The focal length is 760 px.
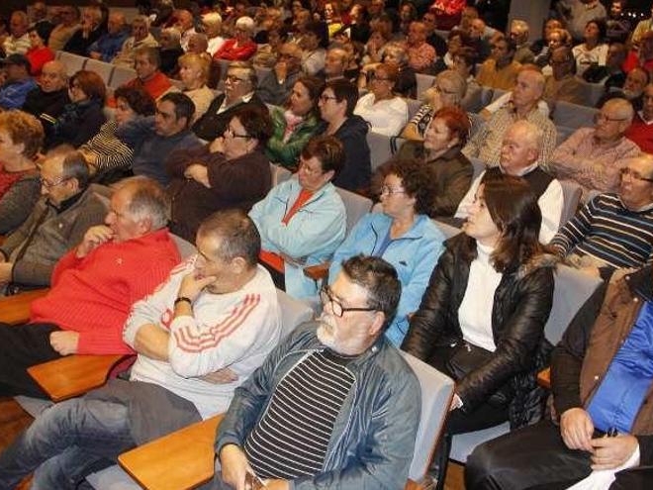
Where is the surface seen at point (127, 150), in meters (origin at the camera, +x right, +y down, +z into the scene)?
(-1.16, -0.55, 4.38)

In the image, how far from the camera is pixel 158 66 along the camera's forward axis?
5.91 metres

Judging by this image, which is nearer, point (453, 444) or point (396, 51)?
point (453, 444)

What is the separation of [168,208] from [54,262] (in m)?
0.63

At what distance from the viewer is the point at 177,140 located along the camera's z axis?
4216mm

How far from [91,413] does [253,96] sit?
3215mm

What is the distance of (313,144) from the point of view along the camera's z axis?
3322 millimetres

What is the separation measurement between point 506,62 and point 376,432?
567cm

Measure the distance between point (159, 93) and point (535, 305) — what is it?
4.05 metres

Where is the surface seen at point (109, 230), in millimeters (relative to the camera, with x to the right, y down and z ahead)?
(-808, -55, 2810)

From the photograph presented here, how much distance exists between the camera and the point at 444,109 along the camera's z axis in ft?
12.7

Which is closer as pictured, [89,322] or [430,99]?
[89,322]

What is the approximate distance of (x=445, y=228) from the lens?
9.79 feet

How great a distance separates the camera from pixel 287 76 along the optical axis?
20.4 ft

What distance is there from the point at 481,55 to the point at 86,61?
4224 millimetres

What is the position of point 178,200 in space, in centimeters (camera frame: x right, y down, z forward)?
(-73, -22, 375)

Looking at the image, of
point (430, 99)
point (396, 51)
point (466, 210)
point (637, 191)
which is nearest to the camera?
point (637, 191)

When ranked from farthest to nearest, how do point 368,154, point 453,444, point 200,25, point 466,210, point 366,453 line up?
1. point 200,25
2. point 368,154
3. point 466,210
4. point 453,444
5. point 366,453

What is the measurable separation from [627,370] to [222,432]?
122 centimetres

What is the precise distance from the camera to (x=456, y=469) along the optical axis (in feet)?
9.65

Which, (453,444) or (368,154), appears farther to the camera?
(368,154)

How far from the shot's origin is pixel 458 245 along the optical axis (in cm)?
264

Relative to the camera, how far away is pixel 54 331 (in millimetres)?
2599
